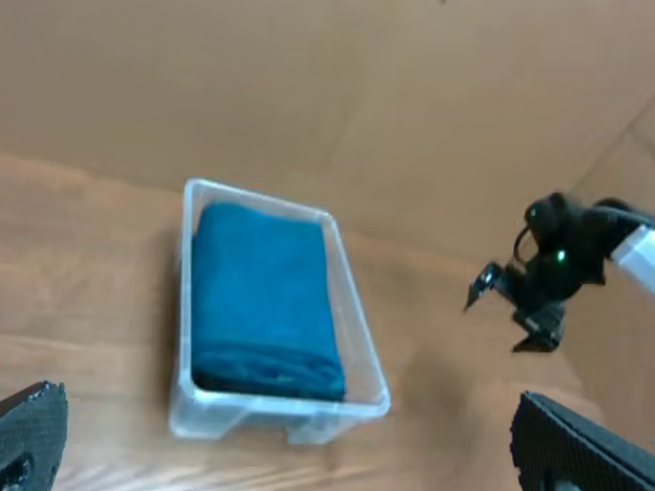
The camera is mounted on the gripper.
Who's farther from the camera here, pixel <535, 174> or pixel <640, 63>?
(A) pixel <640, 63> (B) pixel <535, 174>
Answer: (B) pixel <535, 174>
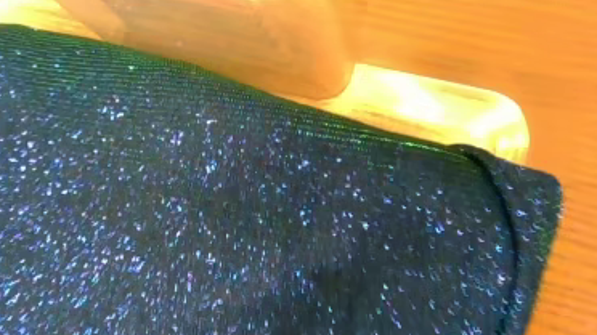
Who's farther from the camera here, pixel <164, 279> or pixel <584, 196>?
(A) pixel <584, 196> (B) pixel <164, 279>
Answer: (A) pixel <584, 196>
